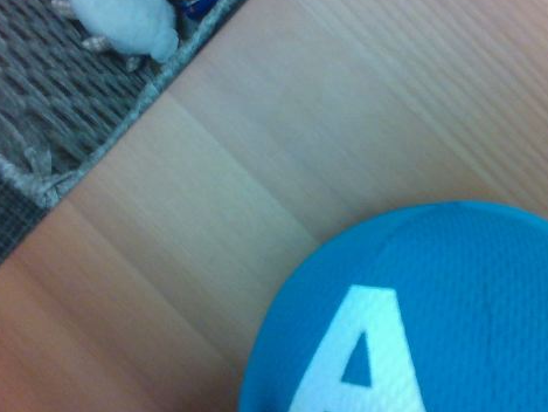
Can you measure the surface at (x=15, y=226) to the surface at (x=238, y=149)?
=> 544 mm
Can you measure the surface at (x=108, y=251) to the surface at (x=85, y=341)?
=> 27 mm
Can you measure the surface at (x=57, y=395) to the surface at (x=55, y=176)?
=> 141 mm
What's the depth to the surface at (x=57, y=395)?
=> 215 mm
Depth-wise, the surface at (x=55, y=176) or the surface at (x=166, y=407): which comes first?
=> the surface at (x=166, y=407)
